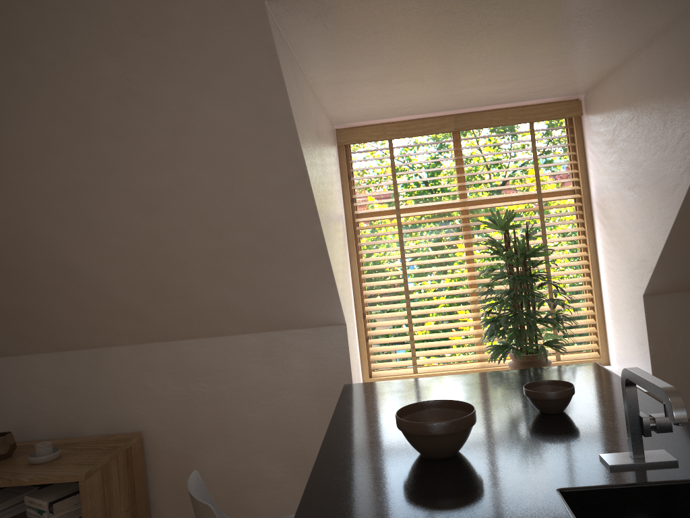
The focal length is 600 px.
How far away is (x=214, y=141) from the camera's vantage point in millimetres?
2092

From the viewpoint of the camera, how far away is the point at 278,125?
6.71 feet

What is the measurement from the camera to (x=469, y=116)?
11.5ft

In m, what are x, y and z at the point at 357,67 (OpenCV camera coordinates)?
(0.05, -0.68, 2.43)

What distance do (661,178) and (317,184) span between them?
1.48 m

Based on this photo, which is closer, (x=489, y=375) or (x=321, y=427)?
(x=489, y=375)

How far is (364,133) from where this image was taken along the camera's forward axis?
3.55 m

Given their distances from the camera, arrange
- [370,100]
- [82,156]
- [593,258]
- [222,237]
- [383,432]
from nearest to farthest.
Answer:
[383,432], [82,156], [222,237], [370,100], [593,258]

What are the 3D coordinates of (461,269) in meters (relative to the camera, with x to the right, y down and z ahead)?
(0.71, 0.22, 3.64)

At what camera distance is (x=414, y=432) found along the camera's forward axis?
1.46m

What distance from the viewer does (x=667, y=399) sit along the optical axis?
113 cm

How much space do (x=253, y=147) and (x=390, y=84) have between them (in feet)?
3.01

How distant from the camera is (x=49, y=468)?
2.65 metres

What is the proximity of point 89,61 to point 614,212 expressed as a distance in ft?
8.55

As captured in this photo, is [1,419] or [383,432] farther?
[1,419]

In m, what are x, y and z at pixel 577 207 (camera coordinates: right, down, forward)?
(1.39, -0.16, 3.57)

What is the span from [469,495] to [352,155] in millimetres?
2662

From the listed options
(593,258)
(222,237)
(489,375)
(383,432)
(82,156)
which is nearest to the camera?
(383,432)

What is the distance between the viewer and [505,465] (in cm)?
141

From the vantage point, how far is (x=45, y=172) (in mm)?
2183

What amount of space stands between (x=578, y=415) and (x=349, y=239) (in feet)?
6.81

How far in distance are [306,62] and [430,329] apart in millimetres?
1847

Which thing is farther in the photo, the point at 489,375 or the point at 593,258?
the point at 593,258
